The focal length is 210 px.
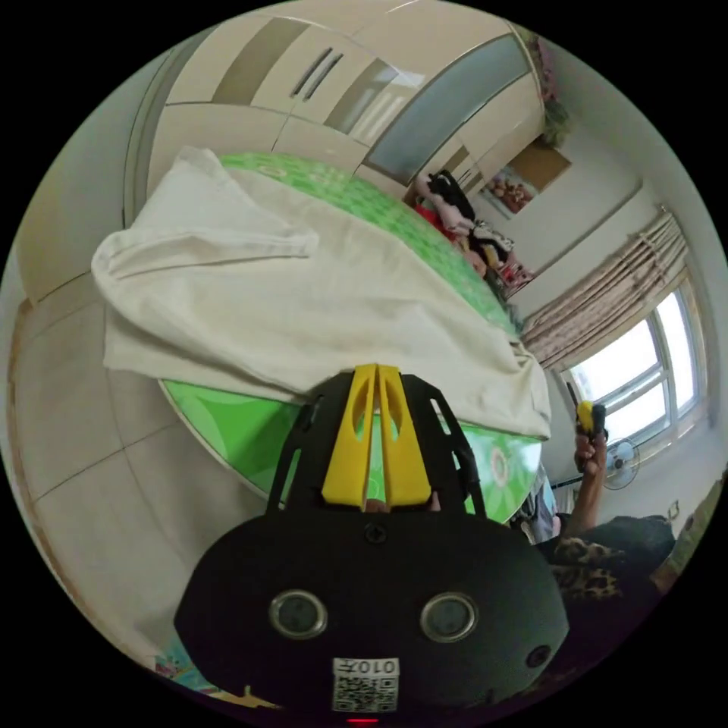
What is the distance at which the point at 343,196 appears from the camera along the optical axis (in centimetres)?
43.2

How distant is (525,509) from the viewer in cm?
75.7

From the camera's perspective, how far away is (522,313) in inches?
76.39

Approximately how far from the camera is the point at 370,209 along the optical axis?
0.471 m

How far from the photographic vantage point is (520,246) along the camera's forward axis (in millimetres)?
1770

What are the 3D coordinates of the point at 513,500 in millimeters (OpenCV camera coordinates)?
(244, 214, 265)

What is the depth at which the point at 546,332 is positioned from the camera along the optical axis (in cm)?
167.6

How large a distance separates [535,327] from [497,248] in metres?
0.907

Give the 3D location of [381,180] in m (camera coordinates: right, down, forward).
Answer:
(0.105, -1.286, 1.091)

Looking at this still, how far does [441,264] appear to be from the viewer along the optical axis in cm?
55.6

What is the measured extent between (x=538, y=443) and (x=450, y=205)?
4.974 feet

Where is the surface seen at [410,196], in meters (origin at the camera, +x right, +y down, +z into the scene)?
(0.351, -1.381, 1.327)

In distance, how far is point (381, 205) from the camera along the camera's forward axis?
556 mm

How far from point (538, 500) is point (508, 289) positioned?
2.118m

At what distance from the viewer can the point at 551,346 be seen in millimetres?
1715
